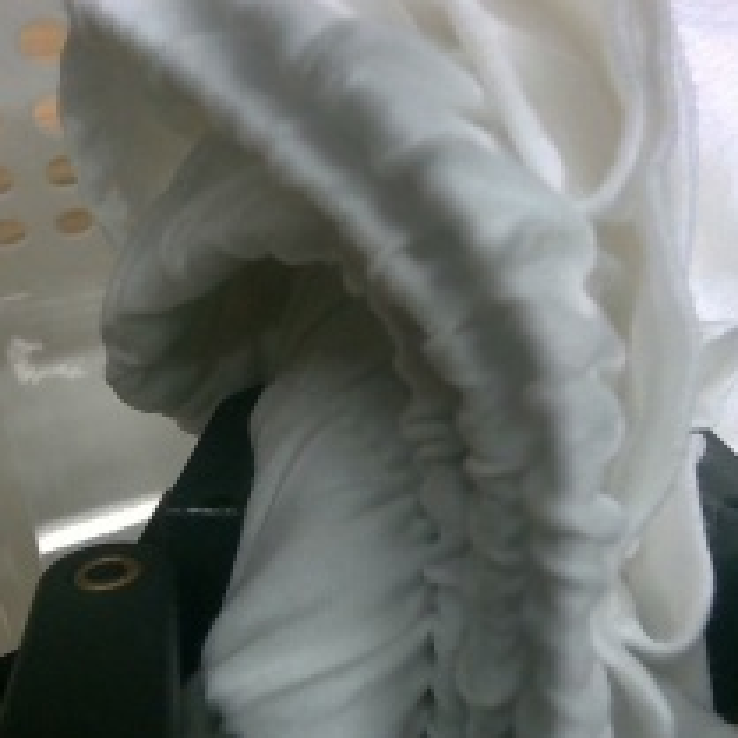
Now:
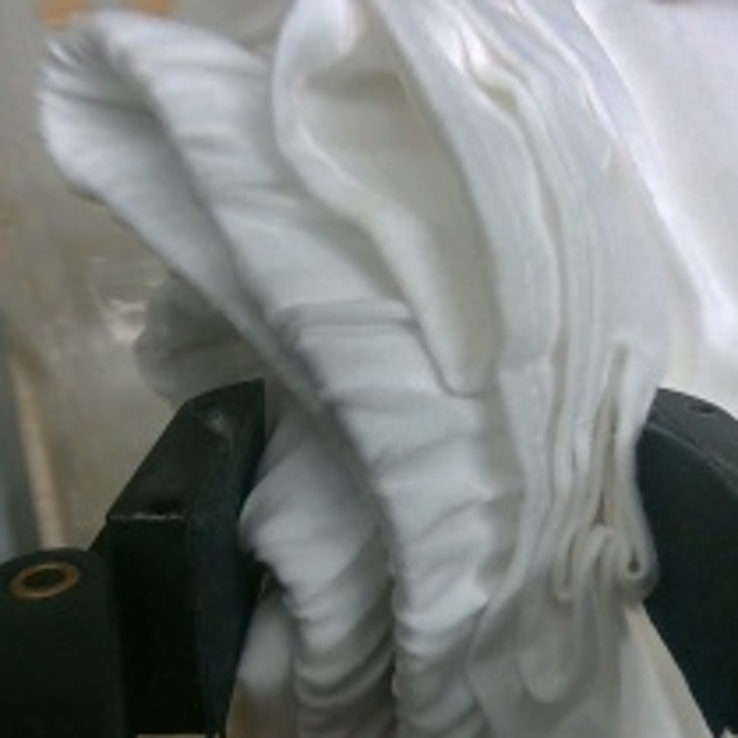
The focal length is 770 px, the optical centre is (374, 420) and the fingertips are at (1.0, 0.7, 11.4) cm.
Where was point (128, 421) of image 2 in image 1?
[32, 465]
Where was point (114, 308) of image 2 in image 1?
[18, 349]
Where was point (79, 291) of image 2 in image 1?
out of view
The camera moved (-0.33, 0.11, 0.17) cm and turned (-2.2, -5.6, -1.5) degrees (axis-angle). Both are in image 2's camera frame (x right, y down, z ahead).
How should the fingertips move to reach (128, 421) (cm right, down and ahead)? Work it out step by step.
In image 1: (32, 465)
Lens distortion: small, but the shift is too small to rely on once the turn is undone
Depth ≈ 16.9 cm
Right of the camera = (x - centre x) × depth / focal length = (128 - 374) × 16.9 / 770 = -5.4 cm
Down from the camera = (y - centre y) × depth / focal length = (421 - 420) × 16.9 / 770 = 0.0 cm
Offset = (right, down, depth) - fingertips = (-5.4, 0.0, 16.9) - (1.0, 0.7, 11.4) = (-6.4, -0.7, 5.5) cm
Between the fingers? no
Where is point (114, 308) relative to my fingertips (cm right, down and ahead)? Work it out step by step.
In image 1: (18, 349)
Lens distortion: small, but the shift is too small to rely on once the turn is undone
Depth ≈ 18.2 cm
Right of the camera = (x - centre x) × depth / focal length = (114 - 374) × 18.2 / 770 = -6.1 cm
Down from the camera = (y - centre y) × depth / focal length = (308 - 420) × 18.2 / 770 = -2.6 cm
Offset = (right, down, depth) - fingertips = (-6.1, -2.6, 18.2) - (1.0, 0.7, 11.4) = (-7.1, -3.3, 6.8) cm
Between the fingers? no
